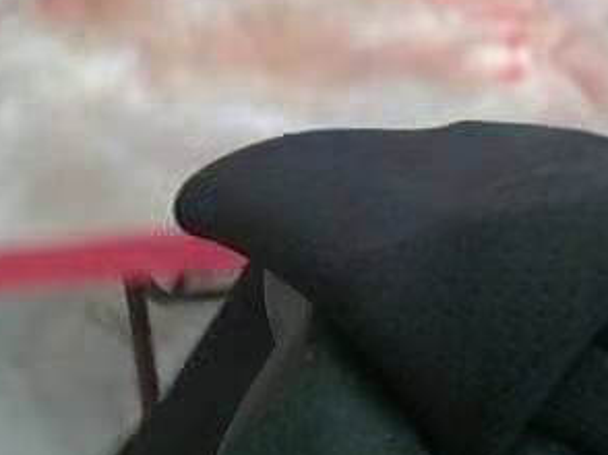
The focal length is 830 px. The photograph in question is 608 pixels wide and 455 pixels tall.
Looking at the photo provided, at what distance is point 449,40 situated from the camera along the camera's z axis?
0.832 ft

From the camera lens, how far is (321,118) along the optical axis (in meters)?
0.229

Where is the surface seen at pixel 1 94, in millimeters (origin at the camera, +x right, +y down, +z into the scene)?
(-95, -42, 267)

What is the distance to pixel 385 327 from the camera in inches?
2.48

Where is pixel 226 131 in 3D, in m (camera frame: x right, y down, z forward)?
(-0.021, -0.026, 0.230)

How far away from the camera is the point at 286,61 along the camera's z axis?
25.6 cm

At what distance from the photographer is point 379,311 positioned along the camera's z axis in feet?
0.210

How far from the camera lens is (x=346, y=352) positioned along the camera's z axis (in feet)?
0.214

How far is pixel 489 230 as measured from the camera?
2.55 inches

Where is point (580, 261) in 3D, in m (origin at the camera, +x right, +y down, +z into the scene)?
(0.021, 0.003, 0.062)

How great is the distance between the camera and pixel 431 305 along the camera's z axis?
0.205 ft

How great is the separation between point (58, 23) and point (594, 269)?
10.77 inches

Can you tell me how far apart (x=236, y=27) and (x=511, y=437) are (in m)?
0.238

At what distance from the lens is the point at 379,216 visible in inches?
2.94
